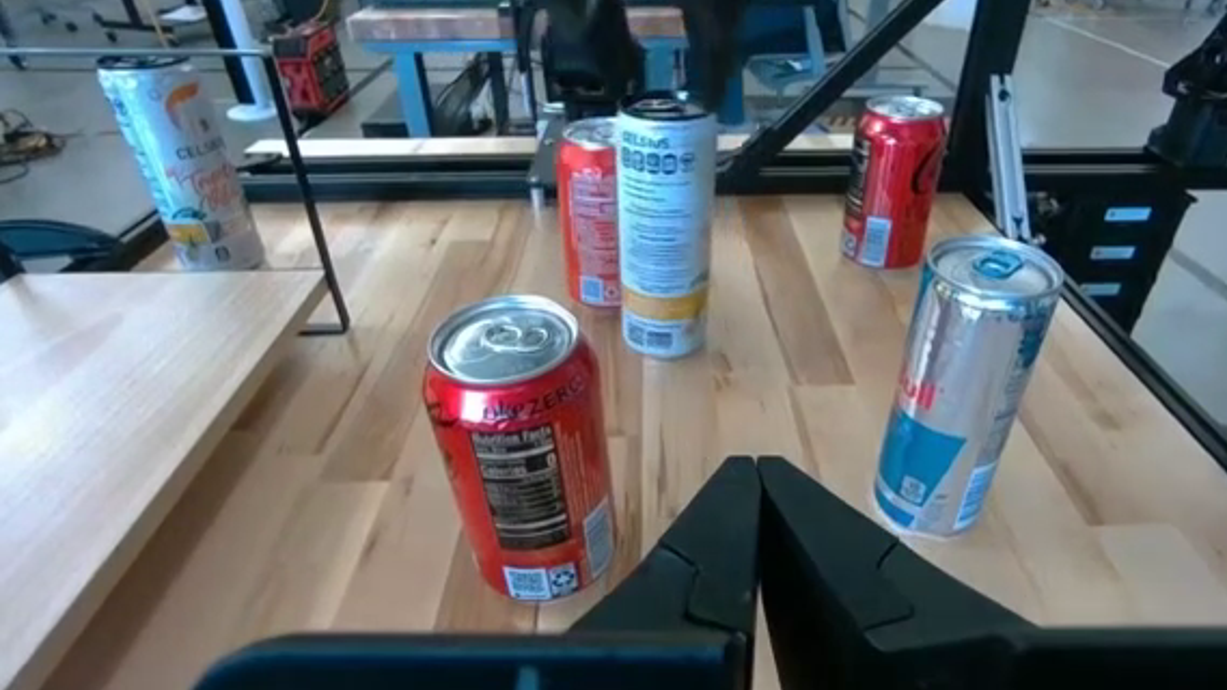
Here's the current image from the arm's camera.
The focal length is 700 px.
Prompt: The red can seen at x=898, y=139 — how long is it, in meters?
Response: Looks like 0.126 m.

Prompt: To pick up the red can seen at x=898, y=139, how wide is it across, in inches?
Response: About 2.4 in, judging by the image.

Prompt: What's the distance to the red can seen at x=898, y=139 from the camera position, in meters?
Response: Somewhere near 0.493 m.

